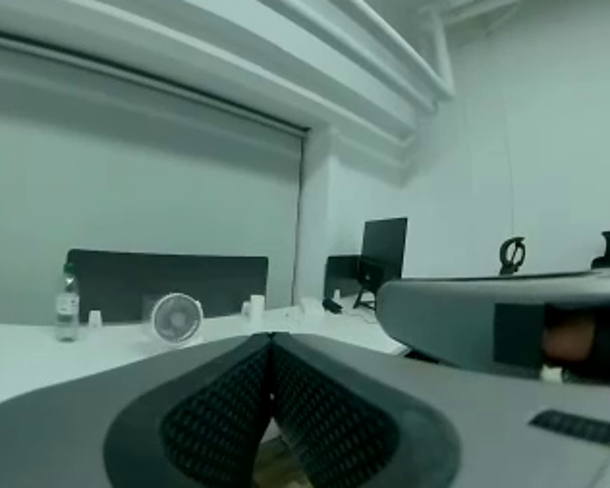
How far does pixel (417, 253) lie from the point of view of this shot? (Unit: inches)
90.6

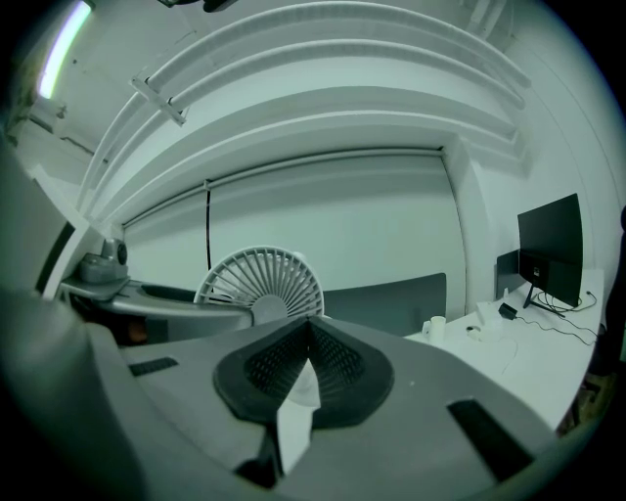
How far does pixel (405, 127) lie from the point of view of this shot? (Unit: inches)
24.5

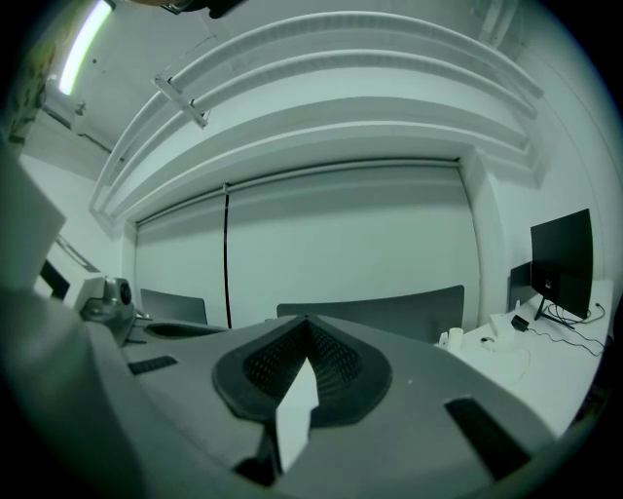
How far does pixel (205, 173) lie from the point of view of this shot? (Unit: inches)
32.5

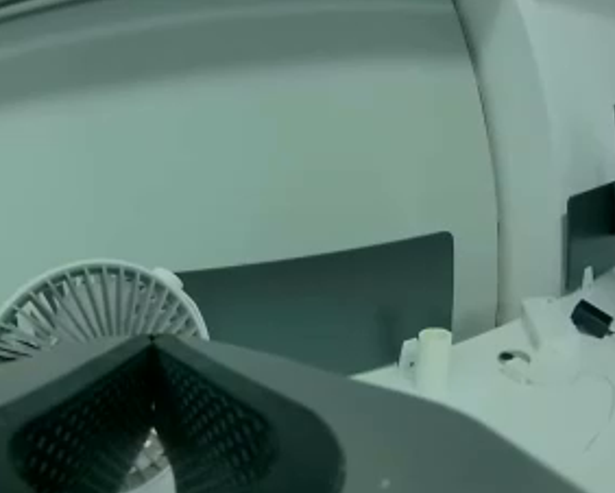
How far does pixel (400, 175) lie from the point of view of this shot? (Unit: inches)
36.8

